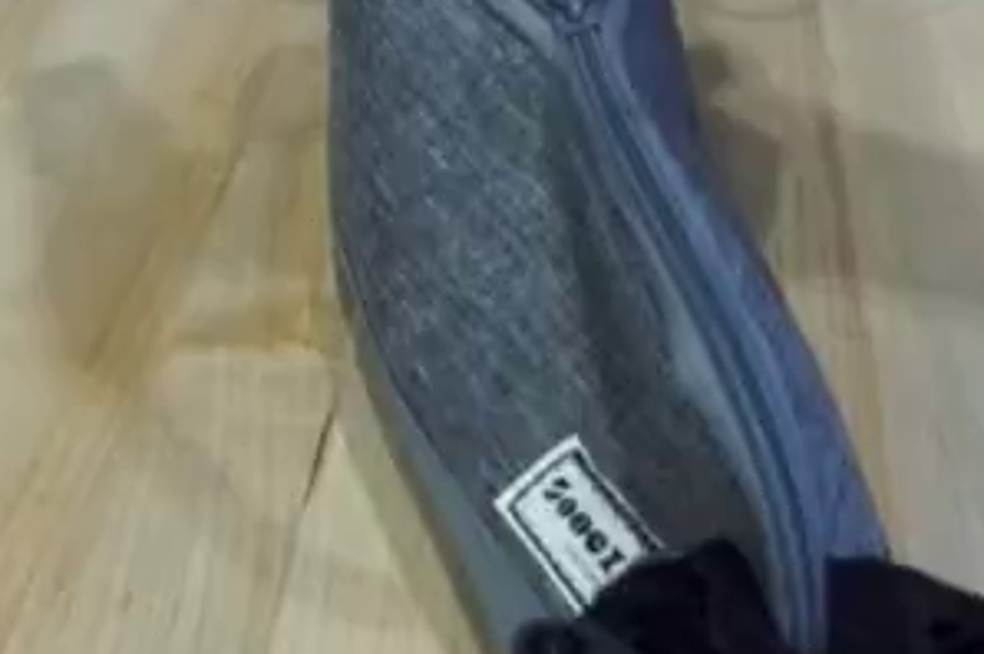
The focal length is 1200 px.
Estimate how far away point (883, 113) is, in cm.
37.8
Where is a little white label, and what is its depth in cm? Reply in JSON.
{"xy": [576, 523], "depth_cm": 22.3}
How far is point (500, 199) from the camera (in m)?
0.246
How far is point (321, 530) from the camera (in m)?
0.274
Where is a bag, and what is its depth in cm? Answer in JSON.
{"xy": [605, 407], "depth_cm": 22.5}
